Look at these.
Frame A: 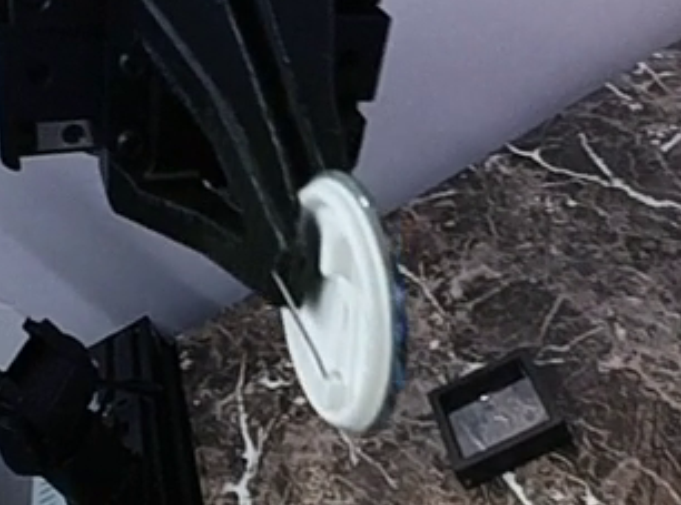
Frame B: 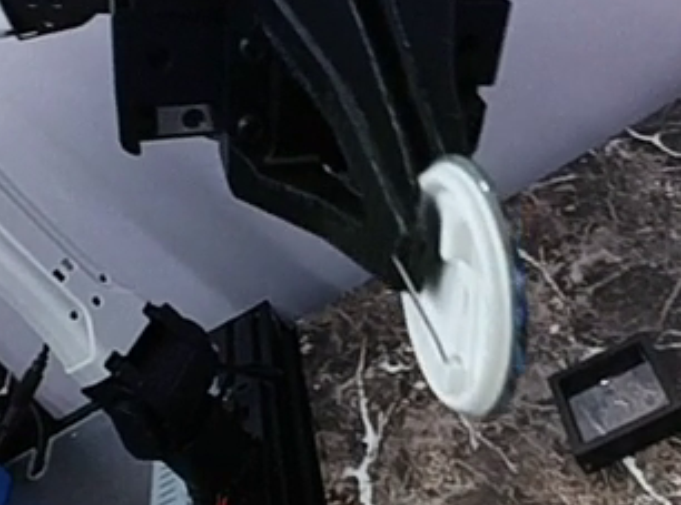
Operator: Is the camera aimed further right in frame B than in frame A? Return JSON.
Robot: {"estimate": "no"}
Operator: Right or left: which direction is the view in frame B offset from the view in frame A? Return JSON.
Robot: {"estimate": "left"}
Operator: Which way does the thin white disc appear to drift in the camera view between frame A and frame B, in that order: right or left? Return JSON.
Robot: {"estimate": "right"}
